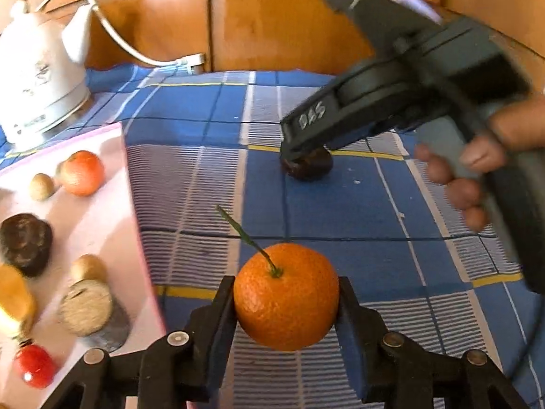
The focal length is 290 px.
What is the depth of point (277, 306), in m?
0.090
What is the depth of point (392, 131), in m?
0.319
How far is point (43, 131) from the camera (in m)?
0.262
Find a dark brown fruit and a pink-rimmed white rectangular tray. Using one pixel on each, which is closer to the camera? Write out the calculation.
Dark brown fruit: at (313, 166), depth: about 23.6 cm
Pink-rimmed white rectangular tray: at (98, 225), depth: about 18.5 cm
Compare the depths: 18.5 < 23.6
Answer: pink-rimmed white rectangular tray
